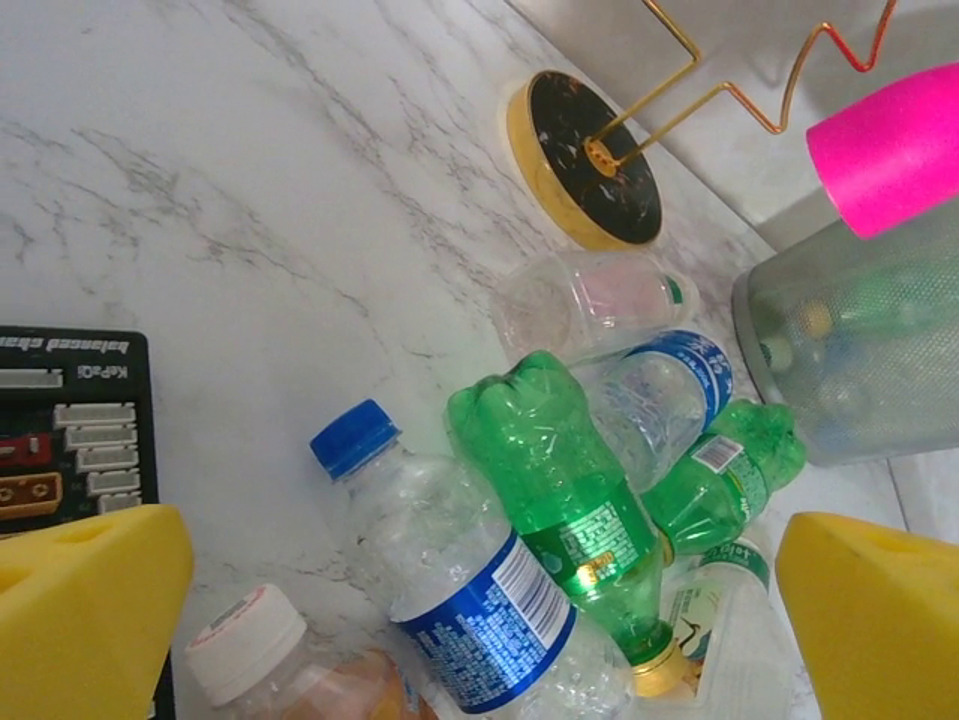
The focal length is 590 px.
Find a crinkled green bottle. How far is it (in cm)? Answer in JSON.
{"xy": [562, 480], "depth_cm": 24.7}
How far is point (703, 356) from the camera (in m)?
0.34
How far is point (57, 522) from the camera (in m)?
0.16
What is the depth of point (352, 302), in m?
0.27
